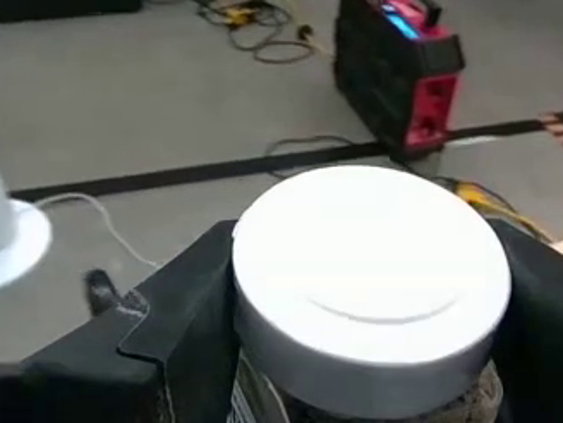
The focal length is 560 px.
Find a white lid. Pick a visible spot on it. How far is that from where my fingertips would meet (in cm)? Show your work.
Where the fingertips would meet: pixel (372, 251), depth ≈ 10.9 cm
White lid: pixel (373, 260), depth ≈ 8.7 cm
Forward = object depth - fingertip depth = 8.7 - 10.9 = -2.2 cm
Right of the fingertips ≈ -0.2 cm
Down from the fingertips ≈ -0.2 cm
Distance = sqrt(forward^2 + right^2 + down^2) = sqrt((-2.2)^2 + (-0.2)^2 + (-0.2)^2) = 2.2 cm
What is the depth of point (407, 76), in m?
1.547
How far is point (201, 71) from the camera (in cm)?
207.4
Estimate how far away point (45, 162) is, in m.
1.621
